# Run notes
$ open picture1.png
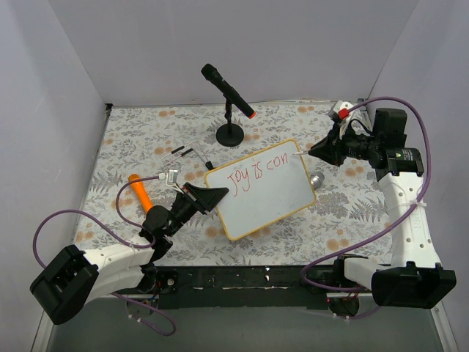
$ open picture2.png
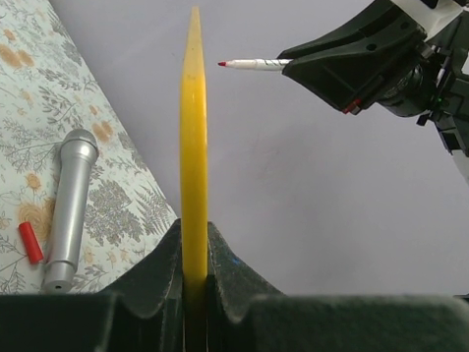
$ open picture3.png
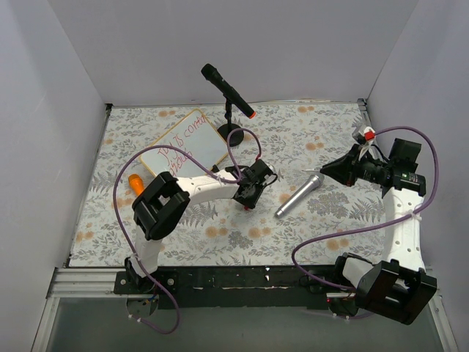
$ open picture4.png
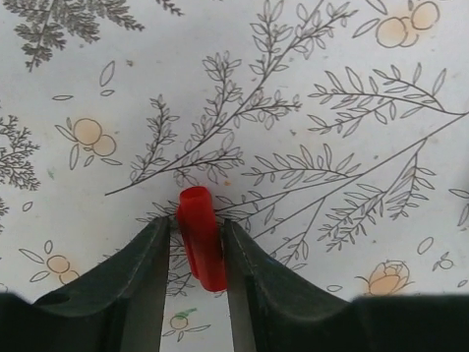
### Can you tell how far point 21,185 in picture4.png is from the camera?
approximately 13.9 centimetres

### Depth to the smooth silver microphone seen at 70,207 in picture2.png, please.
approximately 40.3 centimetres

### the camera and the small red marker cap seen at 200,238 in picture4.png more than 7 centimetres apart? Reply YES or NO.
YES

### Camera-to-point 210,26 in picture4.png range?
approximately 12.1 centimetres

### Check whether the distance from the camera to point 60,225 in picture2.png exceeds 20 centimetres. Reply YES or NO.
YES

